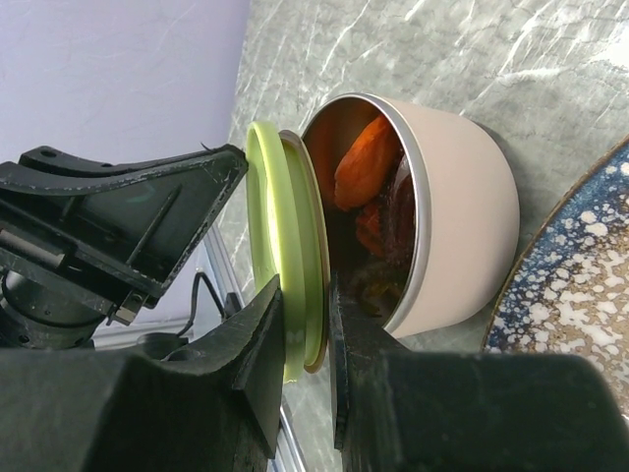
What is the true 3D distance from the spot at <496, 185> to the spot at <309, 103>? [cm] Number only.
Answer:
22.2
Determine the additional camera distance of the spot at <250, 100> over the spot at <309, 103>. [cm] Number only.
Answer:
13.4
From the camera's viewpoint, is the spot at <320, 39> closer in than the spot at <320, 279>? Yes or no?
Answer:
no
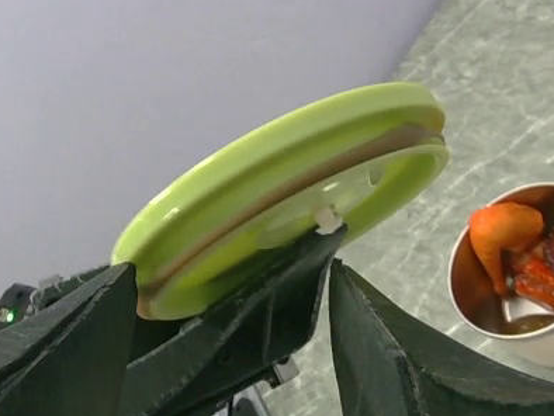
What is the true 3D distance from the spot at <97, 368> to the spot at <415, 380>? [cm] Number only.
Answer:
6.6
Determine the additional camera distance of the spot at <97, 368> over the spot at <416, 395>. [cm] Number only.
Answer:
4.1
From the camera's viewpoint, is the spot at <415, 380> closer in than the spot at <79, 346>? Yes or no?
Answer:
yes
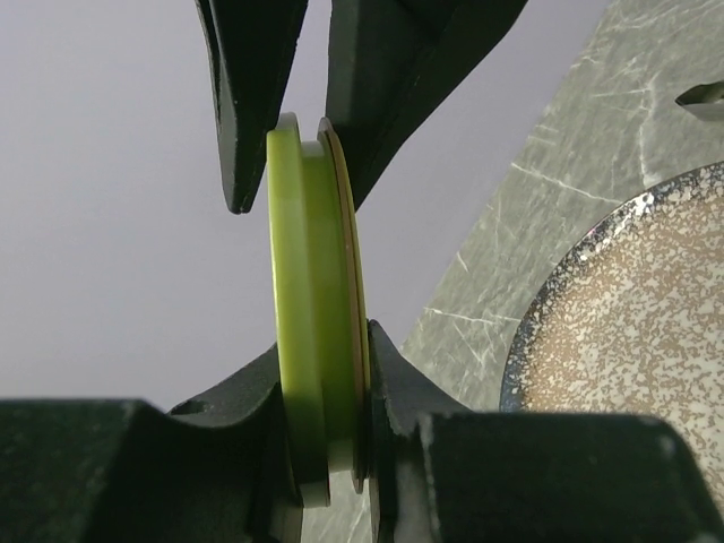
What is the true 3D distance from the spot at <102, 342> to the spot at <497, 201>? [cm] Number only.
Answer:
56.0
